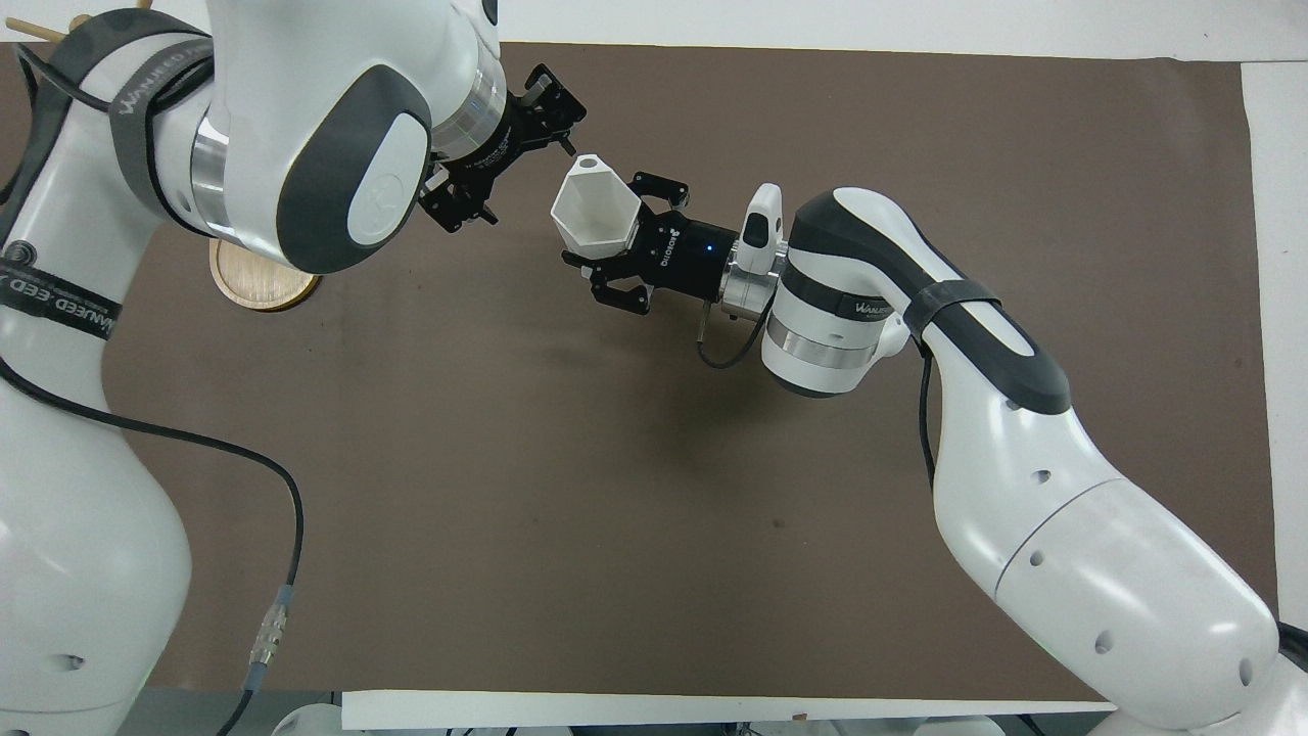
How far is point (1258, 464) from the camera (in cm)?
84.5
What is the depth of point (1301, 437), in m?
0.848
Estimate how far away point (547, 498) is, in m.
0.839
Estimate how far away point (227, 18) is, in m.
0.295
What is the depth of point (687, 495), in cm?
84.1
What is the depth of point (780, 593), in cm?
83.4
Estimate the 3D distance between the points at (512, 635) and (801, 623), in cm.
34.3
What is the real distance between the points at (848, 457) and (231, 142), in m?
0.714
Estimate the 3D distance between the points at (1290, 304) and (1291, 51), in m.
0.328
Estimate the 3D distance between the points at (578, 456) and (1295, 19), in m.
1.064
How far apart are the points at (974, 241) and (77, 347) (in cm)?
88.0
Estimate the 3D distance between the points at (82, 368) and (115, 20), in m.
0.174
